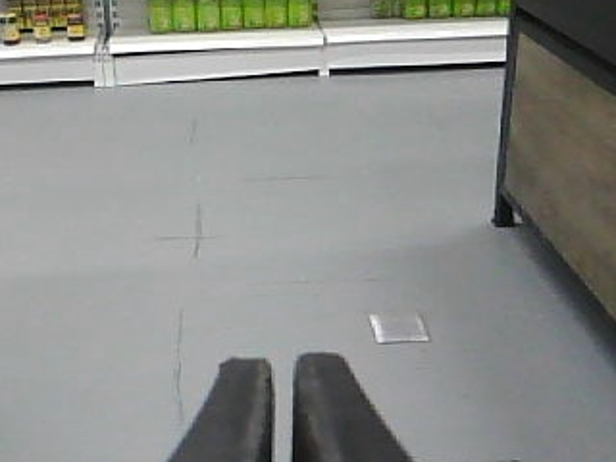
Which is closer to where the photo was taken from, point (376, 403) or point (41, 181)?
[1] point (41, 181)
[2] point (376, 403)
2
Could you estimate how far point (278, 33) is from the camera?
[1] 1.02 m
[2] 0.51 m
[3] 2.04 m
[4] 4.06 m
4
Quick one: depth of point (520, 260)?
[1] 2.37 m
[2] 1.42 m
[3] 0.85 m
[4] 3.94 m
1
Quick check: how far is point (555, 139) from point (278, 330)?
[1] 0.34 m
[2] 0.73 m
2
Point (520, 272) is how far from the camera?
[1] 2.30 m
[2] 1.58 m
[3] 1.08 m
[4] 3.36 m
1
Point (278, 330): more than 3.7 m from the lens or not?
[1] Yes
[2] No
2
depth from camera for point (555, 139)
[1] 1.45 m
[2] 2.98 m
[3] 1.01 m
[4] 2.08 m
4
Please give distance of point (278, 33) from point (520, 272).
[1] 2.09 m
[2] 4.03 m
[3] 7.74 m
1
